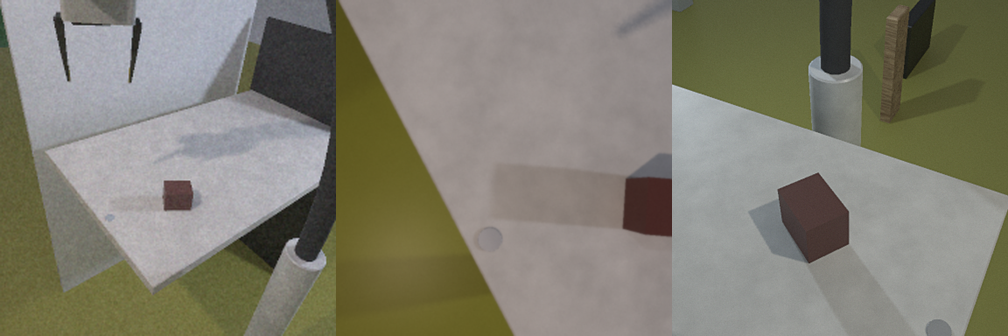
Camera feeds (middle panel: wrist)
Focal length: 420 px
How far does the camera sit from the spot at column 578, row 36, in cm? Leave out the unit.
44.8
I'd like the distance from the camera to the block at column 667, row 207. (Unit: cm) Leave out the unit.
38.6
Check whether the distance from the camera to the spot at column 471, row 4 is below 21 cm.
no
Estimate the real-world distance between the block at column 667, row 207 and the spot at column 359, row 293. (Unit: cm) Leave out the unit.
114.6
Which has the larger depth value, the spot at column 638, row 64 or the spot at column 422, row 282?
spot at column 422, row 282
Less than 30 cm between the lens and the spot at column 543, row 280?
no
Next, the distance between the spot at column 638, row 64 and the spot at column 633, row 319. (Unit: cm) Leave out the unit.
26.6
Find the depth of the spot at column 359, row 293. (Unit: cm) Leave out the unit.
129.4
